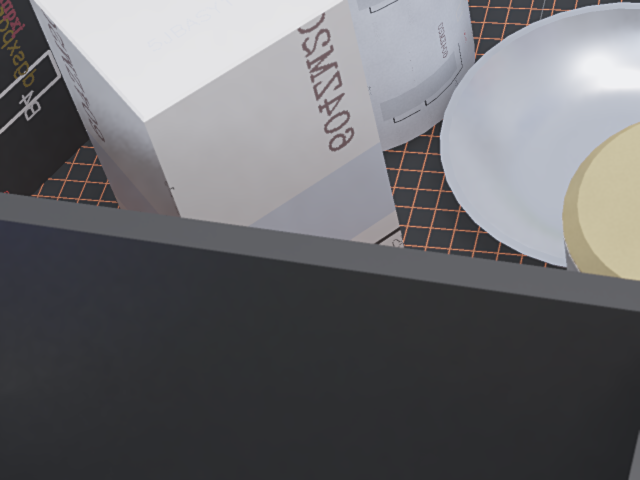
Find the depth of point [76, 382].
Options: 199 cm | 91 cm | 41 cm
41 cm

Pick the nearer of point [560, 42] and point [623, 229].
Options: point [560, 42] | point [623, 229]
point [623, 229]

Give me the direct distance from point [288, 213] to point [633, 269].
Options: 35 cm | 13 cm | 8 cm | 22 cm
13 cm

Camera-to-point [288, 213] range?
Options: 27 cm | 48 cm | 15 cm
48 cm

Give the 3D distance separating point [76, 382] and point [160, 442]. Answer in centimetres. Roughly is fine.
3 cm.

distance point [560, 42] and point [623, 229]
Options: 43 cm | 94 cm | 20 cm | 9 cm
20 cm

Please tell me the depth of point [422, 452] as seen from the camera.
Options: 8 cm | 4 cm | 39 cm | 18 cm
39 cm

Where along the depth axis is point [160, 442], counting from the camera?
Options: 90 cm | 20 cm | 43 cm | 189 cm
43 cm

